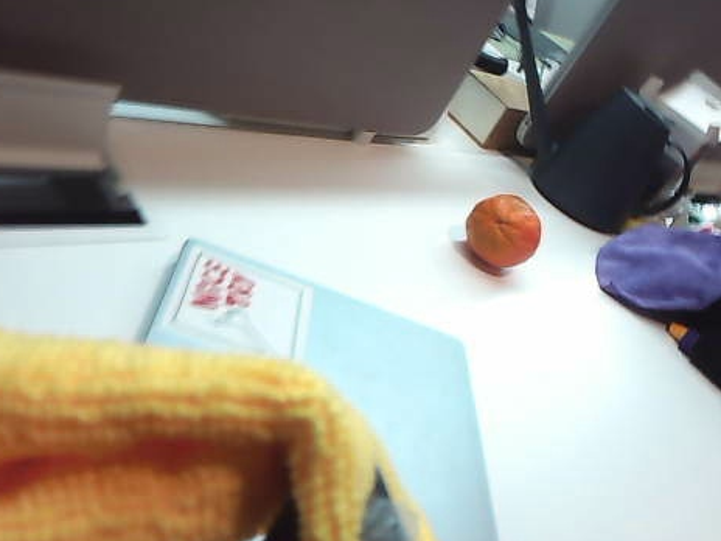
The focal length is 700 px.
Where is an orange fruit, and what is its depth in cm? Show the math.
Position in the image: (505, 230)
Opposite edges: (472, 261), (528, 205)
Apparent size = √((528 − 472)² + (261 − 205)²) = 79 px
True size ≈ 8.5 cm
Depth = focal length × true size / apparent size = 700 × 8.5 / 79 = 75.3 cm
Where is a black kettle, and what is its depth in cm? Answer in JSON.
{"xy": [611, 164], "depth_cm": 97.8}
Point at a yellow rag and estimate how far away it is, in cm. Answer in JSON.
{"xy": [107, 460], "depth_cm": 8.9}
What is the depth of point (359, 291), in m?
0.592
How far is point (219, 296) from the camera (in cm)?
47.4
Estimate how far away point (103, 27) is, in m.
0.541
